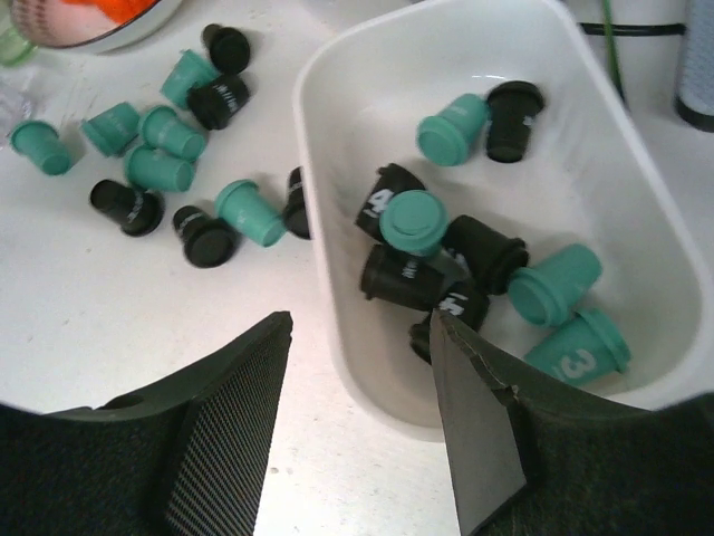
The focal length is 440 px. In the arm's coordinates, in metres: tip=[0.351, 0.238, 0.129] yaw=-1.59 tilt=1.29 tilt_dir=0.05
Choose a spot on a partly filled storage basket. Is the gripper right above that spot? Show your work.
Partly filled storage basket: at (580, 145)
Spot straight below the gripper: (399, 379)
Offset right in the image ≈ 0.116 m
Offset up in the image ≈ 0.122 m
Image right, in the arm's axes = (cos(yaw), sin(yaw)) = (cos(-1.59), sin(-1.59)) = (-0.019, -1.000)
Image up, in the arm's axes = (-sin(yaw), cos(yaw)) = (1.000, -0.019)
Move = offset right × image right + offset up × image up = 0.116 × (-0.019, -1.000) + 0.122 × (1.000, -0.019) = (0.120, -0.118) m
Target = tip + move = (0.351, 0.238) + (0.120, -0.118) = (0.471, 0.120) m
Distance to move = √(0.120² + (-0.118)²) = 0.168 m
Lined up (within 0.02 m)? 0.168 ≥ 0.02, so no
